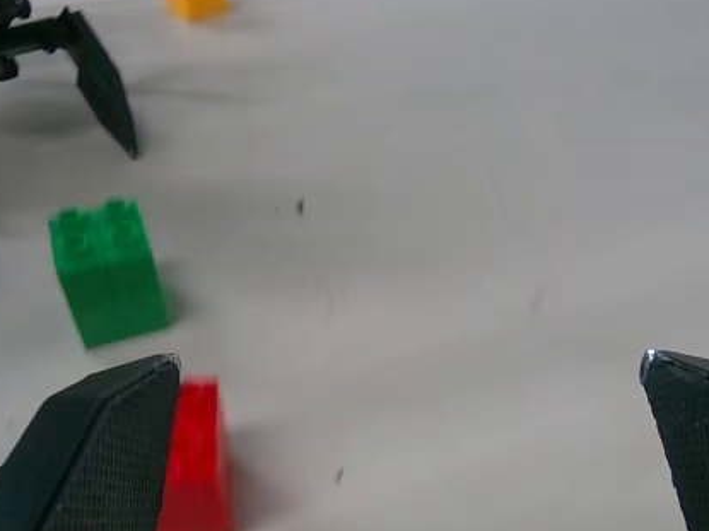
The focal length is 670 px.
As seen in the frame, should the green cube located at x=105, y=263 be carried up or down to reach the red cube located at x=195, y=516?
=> down
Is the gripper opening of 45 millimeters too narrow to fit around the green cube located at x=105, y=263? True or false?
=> false
